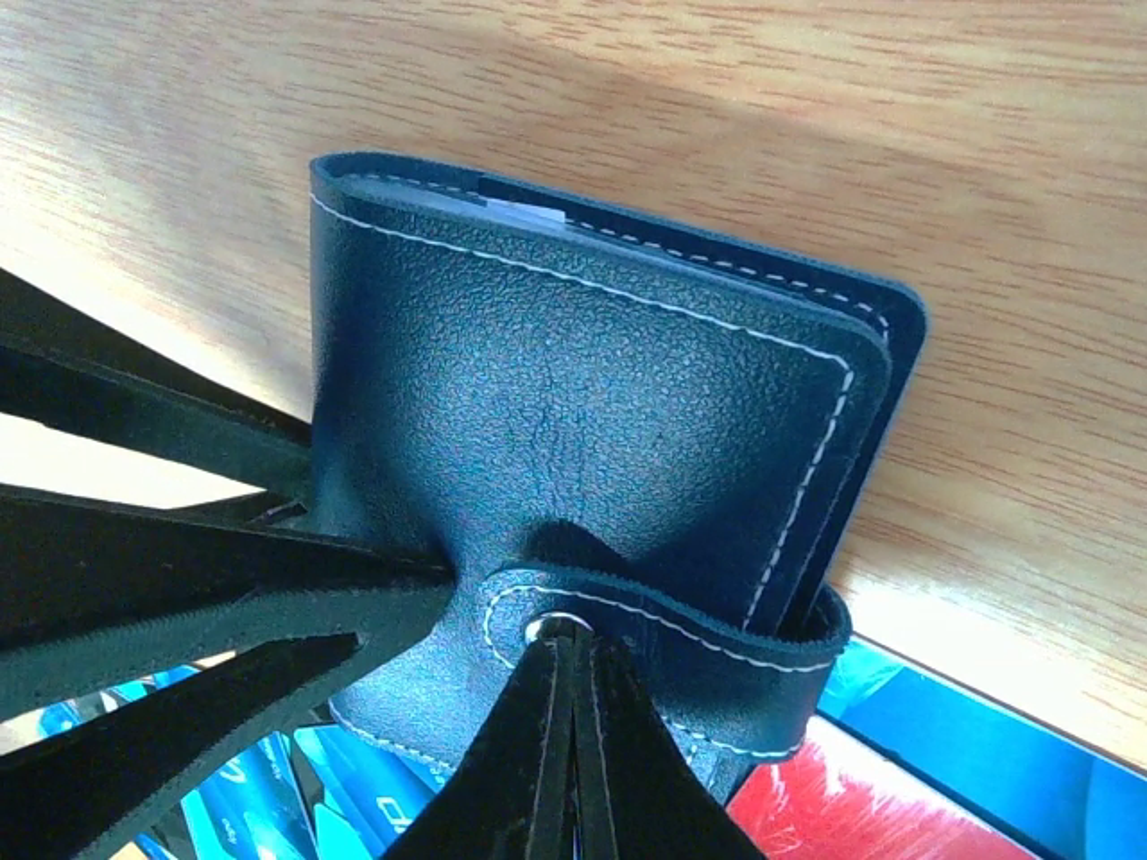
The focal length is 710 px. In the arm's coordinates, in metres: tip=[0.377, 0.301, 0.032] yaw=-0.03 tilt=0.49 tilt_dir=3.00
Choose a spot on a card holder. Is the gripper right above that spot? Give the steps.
Card holder: pixel (574, 412)
Where the gripper would land: (633, 595)
Gap right in the image: about -0.001 m
Gap up in the image: about 0.038 m
Image right, in the arm's axes = (cos(yaw), sin(yaw)) = (cos(-0.03), sin(-0.03)) = (1.000, -0.030)
Image up, in the arm's axes = (-sin(yaw), cos(yaw)) = (0.030, 1.000)
Move = gap right * image right + gap up * image up = -0.001 * (1.000, -0.030) + 0.038 * (0.030, 1.000) = (0.000, 0.038) m
Goal = tip + move = (0.377, 0.301) + (0.000, 0.038) = (0.377, 0.339) m
Length of the move = sqrt(0.000^2 + 0.038^2) = 0.038 m
Lined up (within 0.02 m)? 0.038 >= 0.02, so no
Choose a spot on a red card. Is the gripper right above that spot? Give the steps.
Red card: pixel (862, 807)
Where the gripper would land: (633, 595)
Gap right in the image: about 0.038 m
Gap up in the image: about -0.026 m
Image right, in the arm's axes = (cos(yaw), sin(yaw)) = (cos(-0.03), sin(-0.03)) = (1.000, -0.030)
Image up, in the arm's axes = (-sin(yaw), cos(yaw)) = (0.030, 1.000)
Move = gap right * image right + gap up * image up = 0.038 * (1.000, -0.030) + (-0.026) * (0.030, 1.000) = (0.037, -0.027) m
Goal = tip + move = (0.377, 0.301) + (0.037, -0.027) = (0.414, 0.274) m
Length of the move = sqrt(0.037^2 + (-0.027)^2) = 0.046 m
Lined up (within 0.02 m)? 0.046 >= 0.02, so no
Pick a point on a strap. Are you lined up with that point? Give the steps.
Strap: pixel (715, 653)
Where the gripper would land: (633, 595)
Gap right in the image: about 0.019 m
Gap up in the image: about 0.010 m (as if seen from straight overhead; perspective puts the point's pixel below the landing spot)
Image right, in the arm's axes = (cos(yaw), sin(yaw)) = (cos(-0.03), sin(-0.03)) = (1.000, -0.030)
Image up, in the arm's axes = (-sin(yaw), cos(yaw)) = (0.030, 1.000)
Move = gap right * image right + gap up * image up = 0.019 * (1.000, -0.030) + 0.010 * (0.030, 1.000) = (0.019, 0.009) m
Goal = tip + move = (0.377, 0.301) + (0.019, 0.009) = (0.396, 0.310) m
Length of the move = sqrt(0.019^2 + 0.009^2) = 0.021 m
Lined up (within 0.02 m)? 0.021 >= 0.02, so no
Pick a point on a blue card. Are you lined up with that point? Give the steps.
Blue card: pixel (1006, 755)
Where the gripper would land: (633, 595)
Gap right in the image: about 0.053 m
Gap up in the image: about -0.008 m
Image right, in the arm's axes = (cos(yaw), sin(yaw)) = (cos(-0.03), sin(-0.03)) = (1.000, -0.030)
Image up, in the arm's axes = (-sin(yaw), cos(yaw)) = (0.030, 1.000)
Move = gap right * image right + gap up * image up = 0.053 * (1.000, -0.030) + (-0.008) * (0.030, 1.000) = (0.053, -0.010) m
Goal = tip + move = (0.377, 0.301) + (0.053, -0.010) = (0.430, 0.291) m
Length of the move = sqrt(0.053^2 + (-0.010)^2) = 0.054 m
Lined up (within 0.02 m)? 0.054 >= 0.02, so no
